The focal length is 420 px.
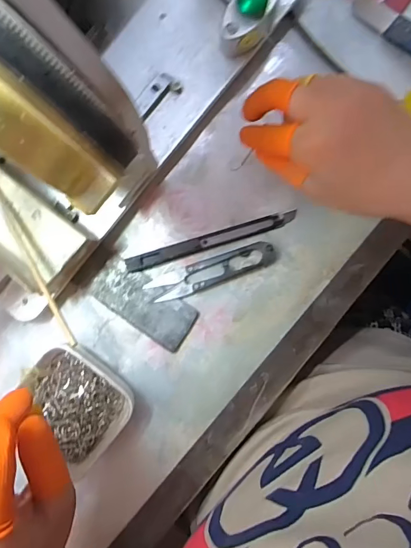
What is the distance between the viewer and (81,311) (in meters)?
0.338

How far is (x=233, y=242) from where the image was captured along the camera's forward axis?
331 millimetres

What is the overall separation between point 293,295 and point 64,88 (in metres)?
0.232

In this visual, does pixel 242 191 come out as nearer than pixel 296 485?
No

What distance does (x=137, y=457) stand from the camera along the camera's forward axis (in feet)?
1.095

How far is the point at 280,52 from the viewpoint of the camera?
1.093ft

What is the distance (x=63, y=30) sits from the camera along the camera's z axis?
0.152 m

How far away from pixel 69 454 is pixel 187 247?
17.9 cm

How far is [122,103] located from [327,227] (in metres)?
0.200

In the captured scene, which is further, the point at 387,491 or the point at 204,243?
the point at 204,243

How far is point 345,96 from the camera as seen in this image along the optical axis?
0.253m

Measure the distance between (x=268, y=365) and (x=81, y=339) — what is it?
0.493 feet

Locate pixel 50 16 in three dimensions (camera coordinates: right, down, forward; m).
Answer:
(-0.054, -0.091, 0.148)

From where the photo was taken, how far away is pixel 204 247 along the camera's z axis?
0.328m

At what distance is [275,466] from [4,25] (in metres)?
0.279

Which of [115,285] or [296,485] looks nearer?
[296,485]

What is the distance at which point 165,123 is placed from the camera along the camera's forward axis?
1.036ft

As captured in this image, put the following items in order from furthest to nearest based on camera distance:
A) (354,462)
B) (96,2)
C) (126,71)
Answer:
(96,2)
(126,71)
(354,462)

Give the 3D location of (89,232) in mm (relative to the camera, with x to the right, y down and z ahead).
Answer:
(-89, -32, 321)

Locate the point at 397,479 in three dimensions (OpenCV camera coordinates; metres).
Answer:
(0.098, 0.105, 0.215)

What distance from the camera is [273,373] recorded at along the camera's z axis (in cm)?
33.0

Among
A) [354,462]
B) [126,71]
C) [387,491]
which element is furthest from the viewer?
[126,71]

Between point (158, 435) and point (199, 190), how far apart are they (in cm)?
19.7
